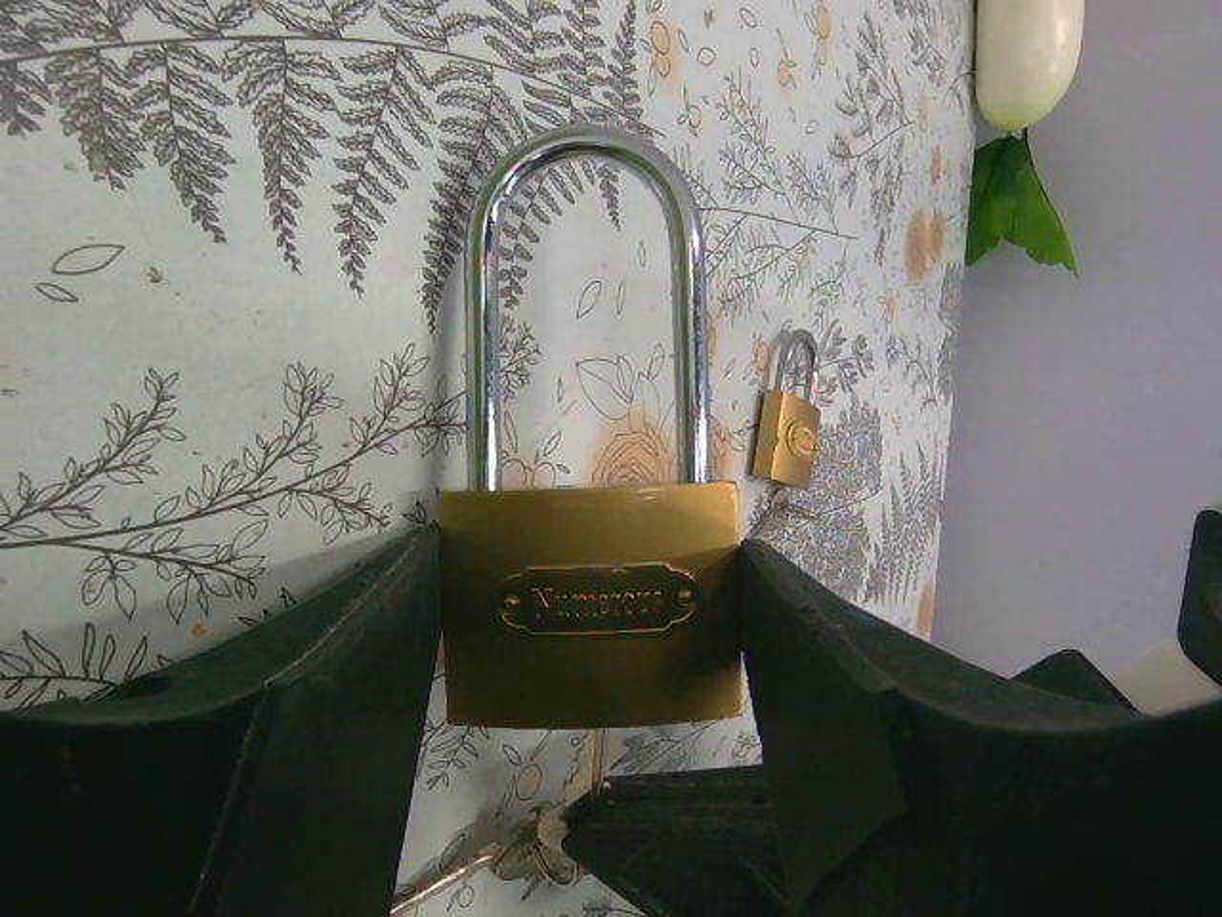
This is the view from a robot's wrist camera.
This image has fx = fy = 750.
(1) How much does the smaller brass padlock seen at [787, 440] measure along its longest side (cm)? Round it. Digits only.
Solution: 6
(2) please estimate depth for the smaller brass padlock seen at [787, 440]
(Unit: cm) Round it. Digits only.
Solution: 26
